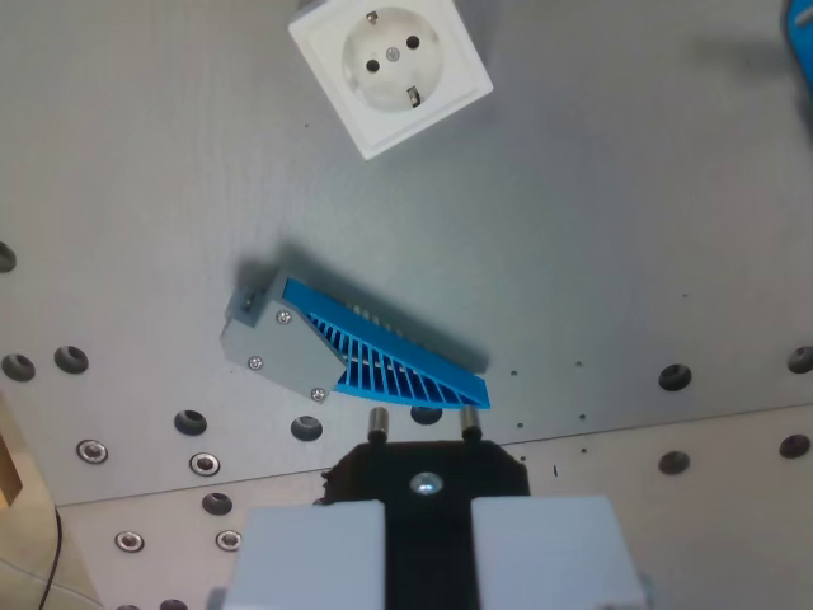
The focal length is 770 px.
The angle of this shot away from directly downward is 27°.
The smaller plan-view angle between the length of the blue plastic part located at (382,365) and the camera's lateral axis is 33°.
